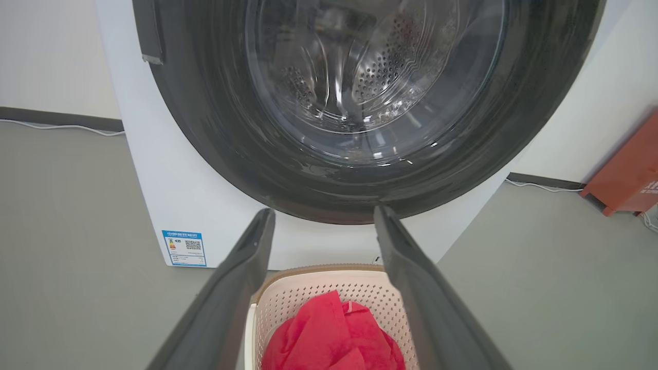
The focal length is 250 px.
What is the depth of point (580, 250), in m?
0.83
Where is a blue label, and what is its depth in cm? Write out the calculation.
Pixel: (184, 248)
Endpoints: (166, 247), (203, 249)
Span in the image = √((203 − 166)² + (249 − 247)²) = 37 px
True span ≈ 7.2 cm
Distance = focal length × true span / span in the image = 250 × 7.2 / 37 = 48.6 cm
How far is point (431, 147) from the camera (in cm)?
36.2
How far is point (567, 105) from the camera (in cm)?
85.9
